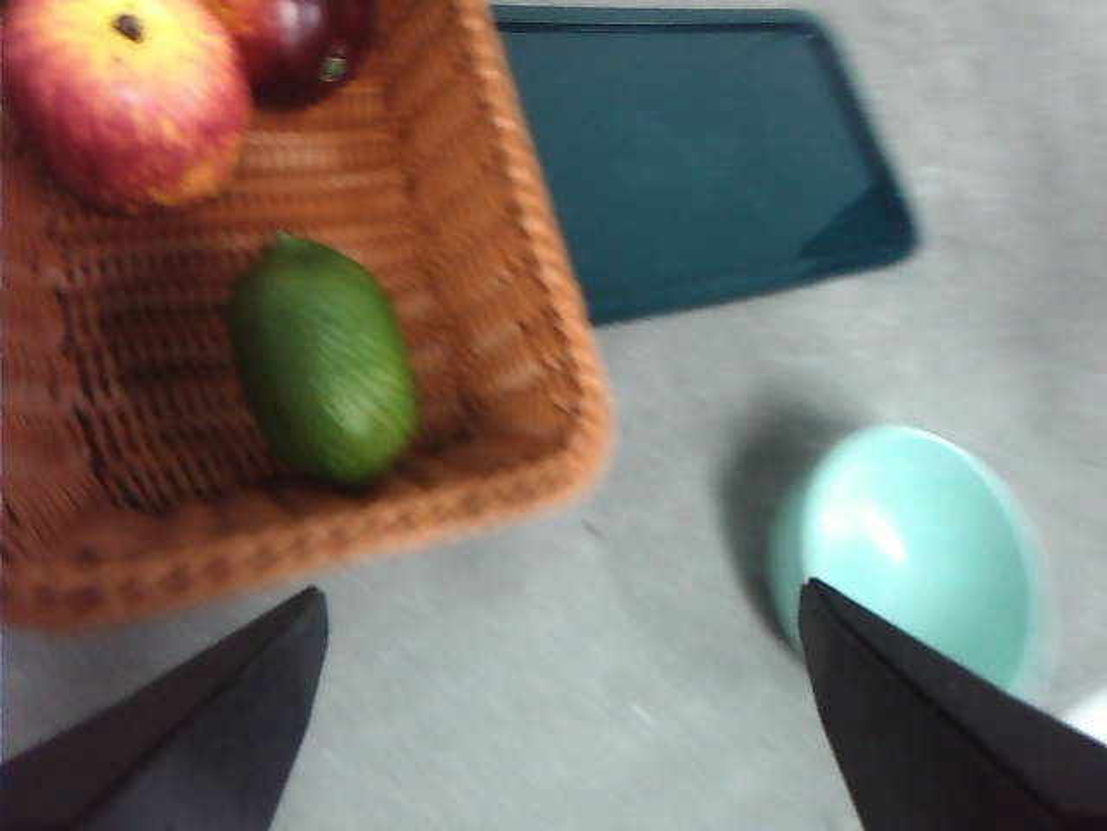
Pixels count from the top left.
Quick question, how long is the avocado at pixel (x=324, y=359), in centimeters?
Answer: about 8.9 centimeters
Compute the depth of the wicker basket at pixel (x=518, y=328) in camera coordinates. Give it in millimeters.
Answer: about 292 millimeters
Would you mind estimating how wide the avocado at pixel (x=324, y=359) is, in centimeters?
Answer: about 5.2 centimeters
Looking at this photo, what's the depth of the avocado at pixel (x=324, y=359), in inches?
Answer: about 9.6 inches
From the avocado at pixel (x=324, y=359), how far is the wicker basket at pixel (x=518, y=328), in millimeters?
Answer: about 77 millimeters
